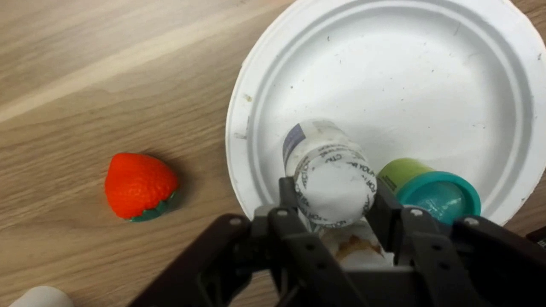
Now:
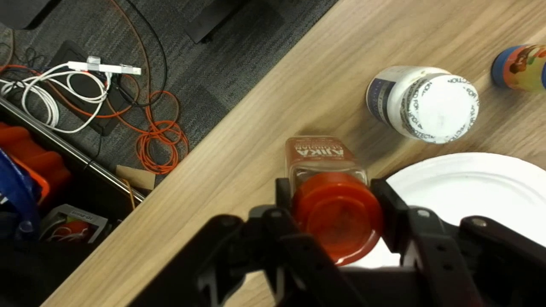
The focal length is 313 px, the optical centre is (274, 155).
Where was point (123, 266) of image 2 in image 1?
out of view
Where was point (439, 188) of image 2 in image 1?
[404, 36]
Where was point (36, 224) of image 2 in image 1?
out of view
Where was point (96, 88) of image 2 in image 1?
out of view
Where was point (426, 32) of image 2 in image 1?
out of view
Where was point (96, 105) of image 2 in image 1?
out of view
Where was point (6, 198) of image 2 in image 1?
out of view
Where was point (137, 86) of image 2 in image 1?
out of view
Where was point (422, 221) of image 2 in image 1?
on the gripper
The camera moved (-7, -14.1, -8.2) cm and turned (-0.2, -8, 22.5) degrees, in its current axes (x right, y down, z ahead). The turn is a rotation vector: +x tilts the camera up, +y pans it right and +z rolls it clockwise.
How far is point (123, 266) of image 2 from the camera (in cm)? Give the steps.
Match in image 1: out of view, so can't triangulate
Depth ≈ 31.3 cm
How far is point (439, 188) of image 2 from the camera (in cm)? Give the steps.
Match in image 1: (404, 36)
Lens distortion: small
Without the rotation = (404, 36) rotated by (0.2, 8, -22.5) degrees = (397, -24)
Parallax in y = -24 − 188 = -212 px
Pixels from centre = -24 − 155 = -179 px
Depth = (focal length × move down − pixels from centre × move ahead) ÷ parallax = (313 × (-14.1) − (-179) × (-8.2)) ÷ (-212) = (-4413.3 − 1467.8) ÷ (-212) = -5881.1 ÷ (-212) = 27.7 cm
